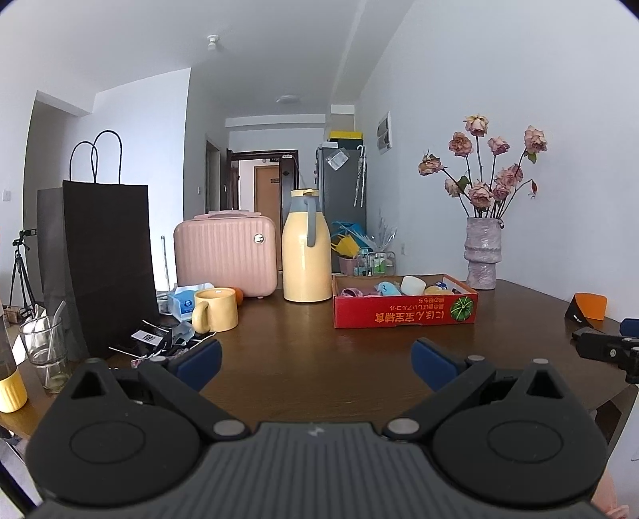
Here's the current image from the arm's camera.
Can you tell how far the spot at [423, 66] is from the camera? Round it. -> Around 1.6 metres
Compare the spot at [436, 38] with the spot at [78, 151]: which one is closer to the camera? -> The spot at [436, 38]
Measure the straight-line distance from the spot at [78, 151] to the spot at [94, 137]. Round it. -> Around 0.3 metres
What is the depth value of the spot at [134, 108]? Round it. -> Around 2.6 metres
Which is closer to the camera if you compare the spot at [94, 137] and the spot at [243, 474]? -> The spot at [243, 474]
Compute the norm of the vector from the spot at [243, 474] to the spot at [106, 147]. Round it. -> Around 3.8 metres
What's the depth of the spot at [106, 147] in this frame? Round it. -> Around 2.6 metres
